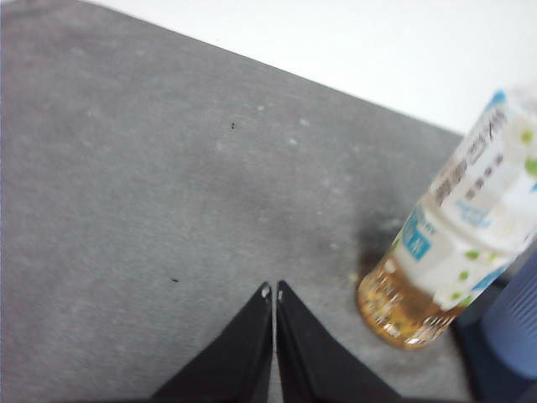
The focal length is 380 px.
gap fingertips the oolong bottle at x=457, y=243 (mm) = 139
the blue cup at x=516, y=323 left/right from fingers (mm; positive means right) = 174
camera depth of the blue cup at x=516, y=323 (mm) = 277
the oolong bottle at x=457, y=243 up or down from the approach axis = down
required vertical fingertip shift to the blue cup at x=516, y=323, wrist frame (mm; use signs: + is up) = -109
